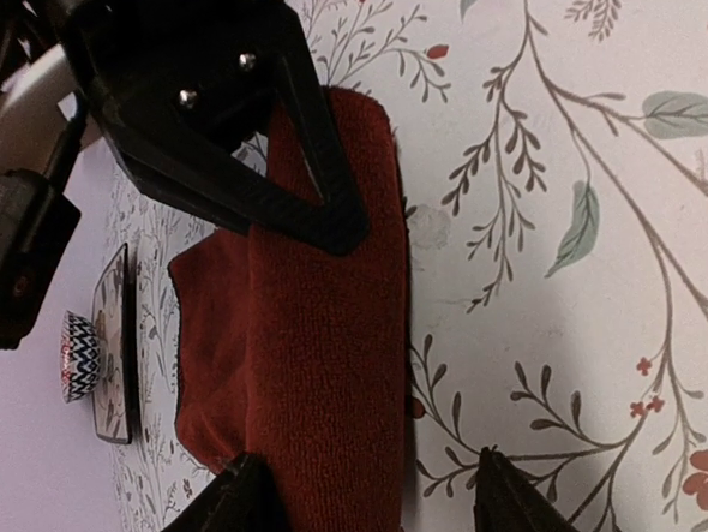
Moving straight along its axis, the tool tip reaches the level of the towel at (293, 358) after 2 centimeters.
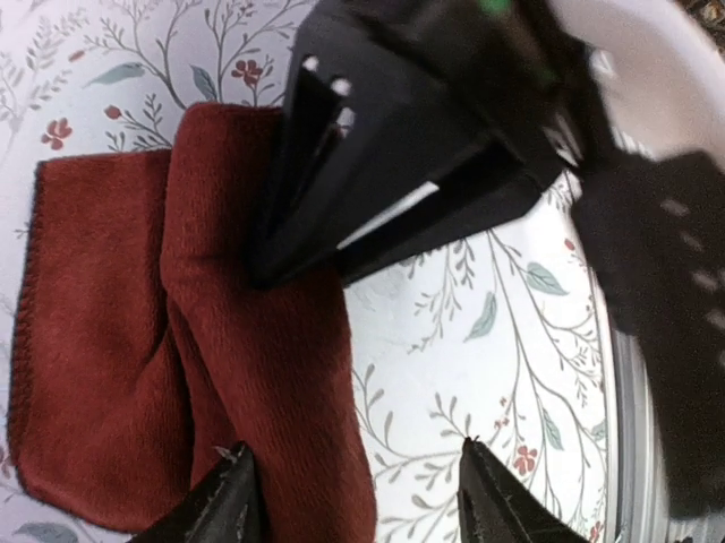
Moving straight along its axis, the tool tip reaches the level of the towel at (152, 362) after 3 centimeters.
